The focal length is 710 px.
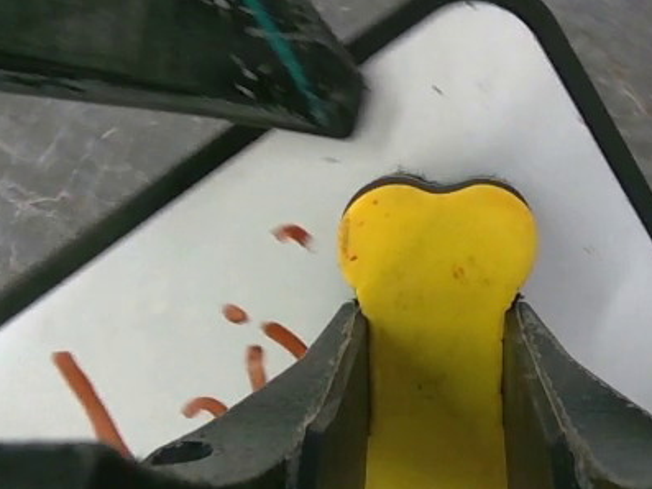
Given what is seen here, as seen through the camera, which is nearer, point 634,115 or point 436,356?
point 436,356

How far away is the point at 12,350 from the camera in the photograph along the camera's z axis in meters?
0.147

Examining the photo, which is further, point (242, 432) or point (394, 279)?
point (394, 279)

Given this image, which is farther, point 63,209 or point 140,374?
point 63,209

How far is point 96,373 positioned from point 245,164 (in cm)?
5.0

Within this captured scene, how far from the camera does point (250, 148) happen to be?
5.61 inches

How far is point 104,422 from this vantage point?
14.7cm

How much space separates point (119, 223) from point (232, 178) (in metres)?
0.023

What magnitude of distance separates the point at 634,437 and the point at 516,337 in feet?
0.147

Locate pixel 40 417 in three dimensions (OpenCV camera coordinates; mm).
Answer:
(-54, 33, 147)

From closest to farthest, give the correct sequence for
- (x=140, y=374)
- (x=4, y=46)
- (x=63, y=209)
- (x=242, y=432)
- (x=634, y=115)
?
(x=242, y=432), (x=4, y=46), (x=140, y=374), (x=634, y=115), (x=63, y=209)

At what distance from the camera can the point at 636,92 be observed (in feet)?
0.922

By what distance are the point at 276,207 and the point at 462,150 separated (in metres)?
0.039

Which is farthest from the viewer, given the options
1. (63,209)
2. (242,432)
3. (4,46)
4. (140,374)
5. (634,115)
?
(63,209)

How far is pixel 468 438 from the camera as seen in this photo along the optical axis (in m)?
0.136

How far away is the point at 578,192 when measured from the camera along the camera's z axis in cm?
14.8

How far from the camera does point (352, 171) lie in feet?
0.470

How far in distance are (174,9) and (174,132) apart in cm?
23.2

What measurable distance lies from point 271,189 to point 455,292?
4.2 centimetres

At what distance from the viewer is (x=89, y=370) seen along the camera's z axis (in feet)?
0.482

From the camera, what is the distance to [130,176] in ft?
1.162

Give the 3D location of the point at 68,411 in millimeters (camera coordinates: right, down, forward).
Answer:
(-49, 32, 147)

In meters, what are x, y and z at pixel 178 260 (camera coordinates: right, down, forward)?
(-0.028, 0.003, 0.145)
